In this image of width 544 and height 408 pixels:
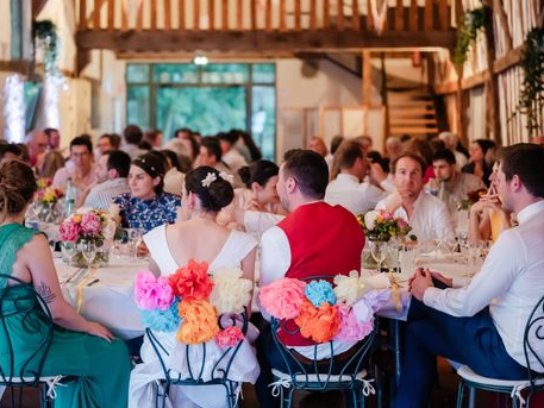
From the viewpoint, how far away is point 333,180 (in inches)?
293

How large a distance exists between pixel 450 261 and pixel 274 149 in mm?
13192

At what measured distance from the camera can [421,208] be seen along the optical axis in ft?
19.7

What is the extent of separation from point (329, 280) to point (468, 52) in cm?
1079

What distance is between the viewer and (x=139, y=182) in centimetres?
589

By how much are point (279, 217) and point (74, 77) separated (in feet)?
34.7

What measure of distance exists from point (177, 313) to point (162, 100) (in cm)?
1471

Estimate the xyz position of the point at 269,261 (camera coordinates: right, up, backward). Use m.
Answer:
(-0.01, -0.24, -4.06)

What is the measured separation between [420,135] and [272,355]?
41.9 ft

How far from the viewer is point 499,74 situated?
42.1 feet

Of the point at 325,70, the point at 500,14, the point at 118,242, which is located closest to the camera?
the point at 118,242

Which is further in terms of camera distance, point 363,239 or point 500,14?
point 500,14

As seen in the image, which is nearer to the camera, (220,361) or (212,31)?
(220,361)

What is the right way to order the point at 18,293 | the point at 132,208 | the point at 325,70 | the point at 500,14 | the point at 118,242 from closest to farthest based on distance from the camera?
the point at 18,293 → the point at 118,242 → the point at 132,208 → the point at 500,14 → the point at 325,70

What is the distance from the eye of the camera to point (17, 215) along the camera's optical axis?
3.99 m

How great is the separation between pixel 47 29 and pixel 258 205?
813 cm

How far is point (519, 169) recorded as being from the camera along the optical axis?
12.9ft

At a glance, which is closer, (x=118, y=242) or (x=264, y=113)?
(x=118, y=242)

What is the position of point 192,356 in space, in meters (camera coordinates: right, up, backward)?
(-0.32, -0.61, -3.93)

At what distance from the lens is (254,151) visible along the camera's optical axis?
42.0 feet

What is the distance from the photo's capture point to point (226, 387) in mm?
4000

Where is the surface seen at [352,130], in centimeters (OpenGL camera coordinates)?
(136, 124, -1633)

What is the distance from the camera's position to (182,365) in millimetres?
3926
